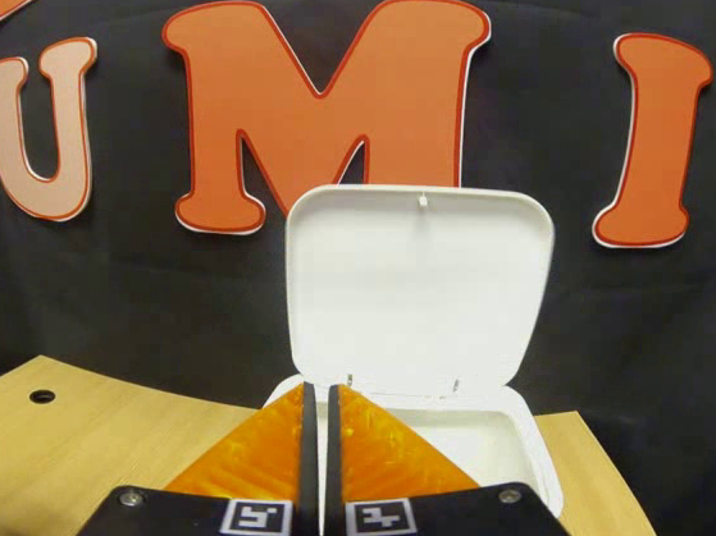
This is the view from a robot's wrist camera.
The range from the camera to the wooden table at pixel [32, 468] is 382 mm.
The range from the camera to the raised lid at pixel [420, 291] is 298 mm.
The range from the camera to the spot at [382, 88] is 381 mm.
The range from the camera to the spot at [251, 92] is 395 mm.
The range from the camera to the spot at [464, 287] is 291 mm.
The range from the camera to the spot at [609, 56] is 334 mm.
